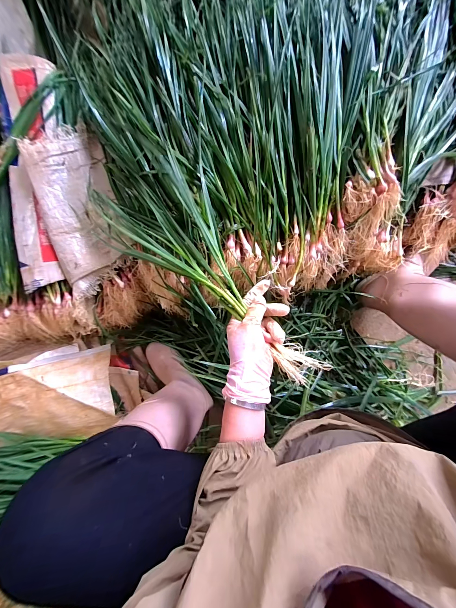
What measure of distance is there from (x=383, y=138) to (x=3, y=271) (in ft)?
3.048

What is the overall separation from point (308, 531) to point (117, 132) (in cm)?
63.5

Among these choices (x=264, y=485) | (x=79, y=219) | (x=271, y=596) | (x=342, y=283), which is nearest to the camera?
(x=271, y=596)

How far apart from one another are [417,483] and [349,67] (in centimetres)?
64.1

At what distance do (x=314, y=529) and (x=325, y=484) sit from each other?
0.110ft

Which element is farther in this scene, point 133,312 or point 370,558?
point 133,312

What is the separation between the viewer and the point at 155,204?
0.488 meters

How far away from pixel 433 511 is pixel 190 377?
21.07 inches

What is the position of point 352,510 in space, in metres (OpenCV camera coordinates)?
(0.097, 0.162, 0.202)

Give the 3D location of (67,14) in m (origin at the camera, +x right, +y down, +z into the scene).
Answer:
(-0.378, -0.681, 0.608)

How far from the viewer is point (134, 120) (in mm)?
476

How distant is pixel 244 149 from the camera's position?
467 millimetres

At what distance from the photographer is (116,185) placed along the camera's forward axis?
568 millimetres

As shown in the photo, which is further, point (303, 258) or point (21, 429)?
point (21, 429)

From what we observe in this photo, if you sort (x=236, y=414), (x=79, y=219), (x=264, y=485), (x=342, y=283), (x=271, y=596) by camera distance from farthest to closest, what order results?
1. (x=342, y=283)
2. (x=79, y=219)
3. (x=236, y=414)
4. (x=264, y=485)
5. (x=271, y=596)

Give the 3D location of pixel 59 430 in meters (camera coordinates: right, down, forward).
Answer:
(-0.474, 0.356, 0.728)

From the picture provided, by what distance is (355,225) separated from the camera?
1.730 ft

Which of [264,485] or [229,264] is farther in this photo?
[229,264]

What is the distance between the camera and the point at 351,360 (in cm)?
68.8

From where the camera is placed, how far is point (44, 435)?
743mm

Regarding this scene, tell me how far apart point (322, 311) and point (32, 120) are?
0.829 meters

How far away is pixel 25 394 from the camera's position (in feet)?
2.249

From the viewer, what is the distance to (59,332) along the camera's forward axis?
685 millimetres
